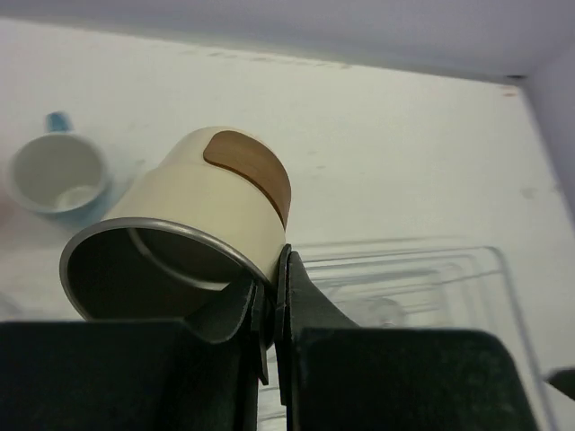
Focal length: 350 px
**Question:** How far does the tan-cream cup located at x=211, y=202 lie from the point of view of this shot?
A: 0.119 m B: 0.070 m C: 0.024 m D: 0.041 m
**Answer:** A

**Question:** Are the camera and the spot at x=525, y=104 separated by more than 0.4 m?
A: Yes B: No
**Answer:** A

**Question:** Find the depth of the spot at x=170, y=288.
A: 0.169 m B: 0.110 m
**Answer:** A

**Question:** What's the depth to the spot at x=189, y=281?
A: 0.176 m B: 0.085 m C: 0.364 m
**Answer:** A

**Question:** Which of the spot at x=80, y=65 and the spot at x=121, y=211 is at the front, depth-wise?
A: the spot at x=121, y=211 B: the spot at x=80, y=65
**Answer:** A

**Question:** How distant is the tan-cream cup located at x=211, y=202 from the spot at x=80, y=65?
A: 0.223 m B: 0.485 m
**Answer:** B

**Question:** What is the true 3D distance from the spot at x=121, y=211 to the spot at x=319, y=149?
A: 0.239 m B: 0.463 m
**Answer:** B

**Question:** Camera-to-spot at x=50, y=89 range?
A: 1.839 m B: 0.908 m C: 0.448 m D: 3.725 m
**Answer:** C

